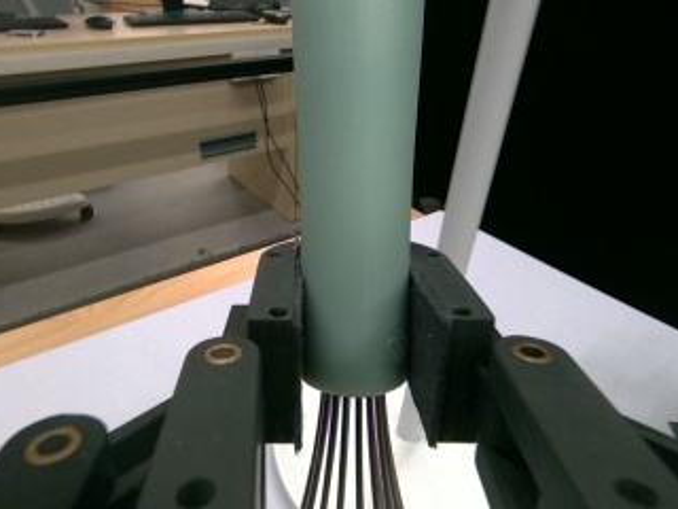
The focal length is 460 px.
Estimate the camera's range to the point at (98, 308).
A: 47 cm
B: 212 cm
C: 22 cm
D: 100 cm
A
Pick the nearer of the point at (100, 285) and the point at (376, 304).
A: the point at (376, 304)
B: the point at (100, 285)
A
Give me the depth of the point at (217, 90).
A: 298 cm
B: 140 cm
B
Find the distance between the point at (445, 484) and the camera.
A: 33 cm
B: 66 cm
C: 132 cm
A
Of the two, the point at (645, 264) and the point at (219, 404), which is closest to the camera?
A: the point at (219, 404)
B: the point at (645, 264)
A
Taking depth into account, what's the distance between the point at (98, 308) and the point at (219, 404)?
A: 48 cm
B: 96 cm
A
